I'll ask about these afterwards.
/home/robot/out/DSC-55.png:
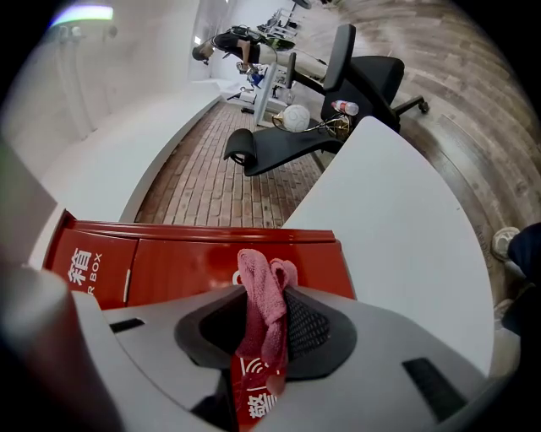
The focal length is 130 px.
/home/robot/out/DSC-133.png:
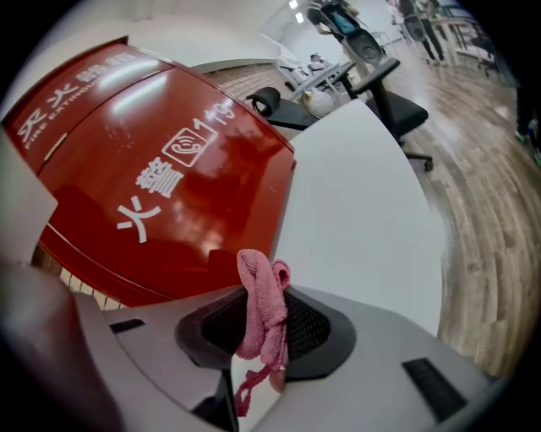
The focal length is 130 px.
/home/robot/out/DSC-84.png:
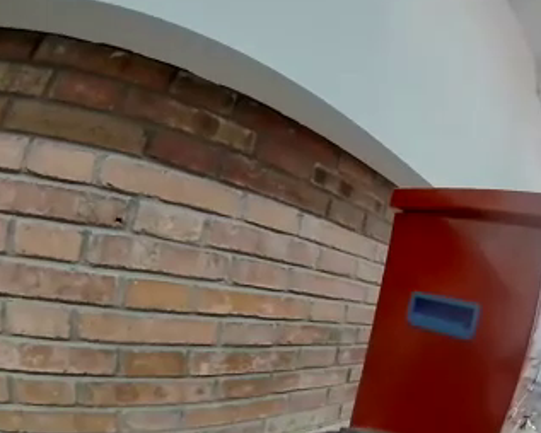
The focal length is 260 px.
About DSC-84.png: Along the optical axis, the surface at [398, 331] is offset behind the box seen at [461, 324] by six centimetres.
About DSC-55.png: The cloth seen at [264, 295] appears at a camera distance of nine centimetres.
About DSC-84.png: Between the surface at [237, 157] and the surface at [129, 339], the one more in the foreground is the surface at [129, 339].
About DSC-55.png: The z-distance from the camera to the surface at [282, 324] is eight centimetres.
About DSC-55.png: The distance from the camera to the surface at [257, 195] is seventy-nine centimetres.
